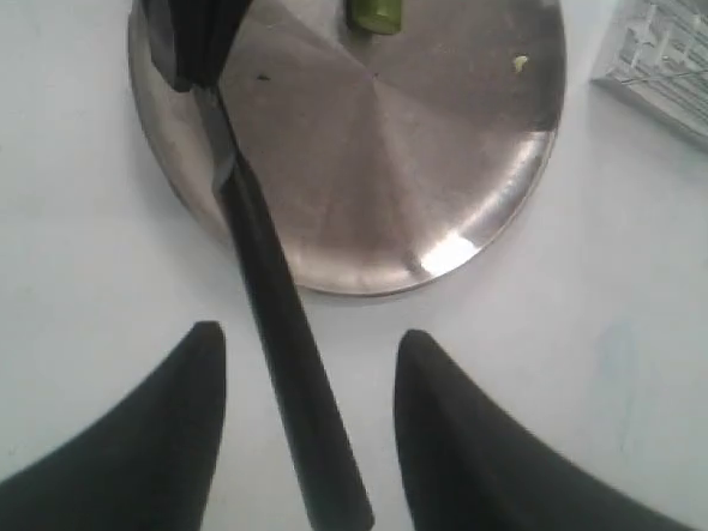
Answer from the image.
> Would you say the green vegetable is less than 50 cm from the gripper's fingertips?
Yep.
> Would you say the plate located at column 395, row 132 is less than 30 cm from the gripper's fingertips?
Yep.
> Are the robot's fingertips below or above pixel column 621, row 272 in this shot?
Below.
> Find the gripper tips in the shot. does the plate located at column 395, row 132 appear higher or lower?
Higher.
